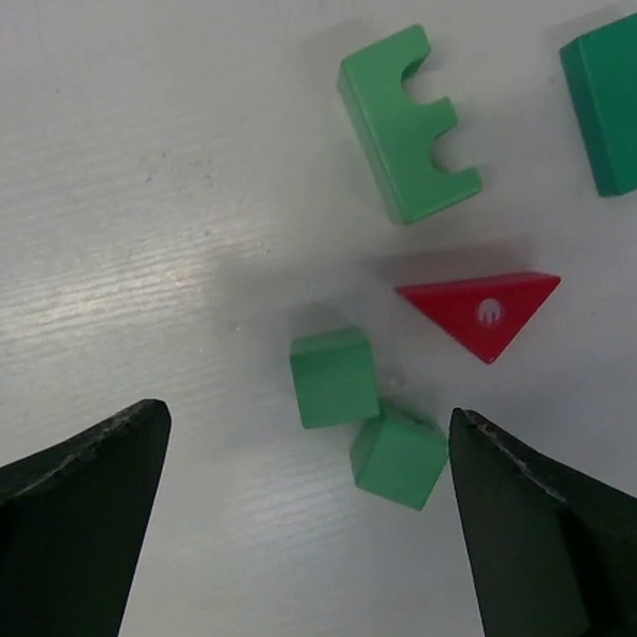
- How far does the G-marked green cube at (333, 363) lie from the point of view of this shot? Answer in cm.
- 21.0 cm
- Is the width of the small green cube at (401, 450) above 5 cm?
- No
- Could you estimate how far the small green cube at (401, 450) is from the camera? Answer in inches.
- 8.6 in
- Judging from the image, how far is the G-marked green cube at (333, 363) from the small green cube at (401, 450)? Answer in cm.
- 4.3 cm
